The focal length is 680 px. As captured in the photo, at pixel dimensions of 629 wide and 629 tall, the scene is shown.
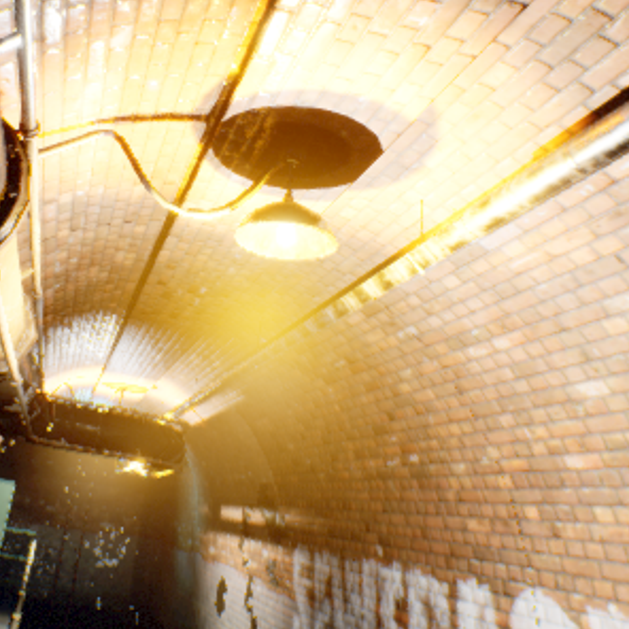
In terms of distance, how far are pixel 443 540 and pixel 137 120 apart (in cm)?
420

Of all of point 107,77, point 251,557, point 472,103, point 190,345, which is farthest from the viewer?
point 251,557

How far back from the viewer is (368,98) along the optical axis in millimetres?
2920

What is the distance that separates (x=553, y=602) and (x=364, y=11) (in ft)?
12.6

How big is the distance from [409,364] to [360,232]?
4.59 feet

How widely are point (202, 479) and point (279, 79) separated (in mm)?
11815

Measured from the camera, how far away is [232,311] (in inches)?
261

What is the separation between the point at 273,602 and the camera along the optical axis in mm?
9663

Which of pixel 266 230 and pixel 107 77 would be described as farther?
pixel 266 230

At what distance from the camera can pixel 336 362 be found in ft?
20.8

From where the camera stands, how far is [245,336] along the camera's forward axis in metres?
7.18

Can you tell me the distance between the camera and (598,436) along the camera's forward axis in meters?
4.21

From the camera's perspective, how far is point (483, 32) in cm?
249

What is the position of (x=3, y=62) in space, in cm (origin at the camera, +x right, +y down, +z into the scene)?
(-115, -93, 226)

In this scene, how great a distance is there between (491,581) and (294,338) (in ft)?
6.76

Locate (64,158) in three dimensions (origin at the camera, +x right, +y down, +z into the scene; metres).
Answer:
(-1.29, -0.80, 3.28)

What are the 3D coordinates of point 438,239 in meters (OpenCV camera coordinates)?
(0.56, -0.38, 3.35)

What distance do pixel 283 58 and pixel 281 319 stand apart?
12.5ft

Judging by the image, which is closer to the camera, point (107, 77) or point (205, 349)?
point (107, 77)

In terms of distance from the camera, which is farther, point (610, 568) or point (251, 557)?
point (251, 557)

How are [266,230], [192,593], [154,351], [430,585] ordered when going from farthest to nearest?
[192,593] → [154,351] → [430,585] → [266,230]

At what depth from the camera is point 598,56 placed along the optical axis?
262 centimetres

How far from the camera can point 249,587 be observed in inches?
418
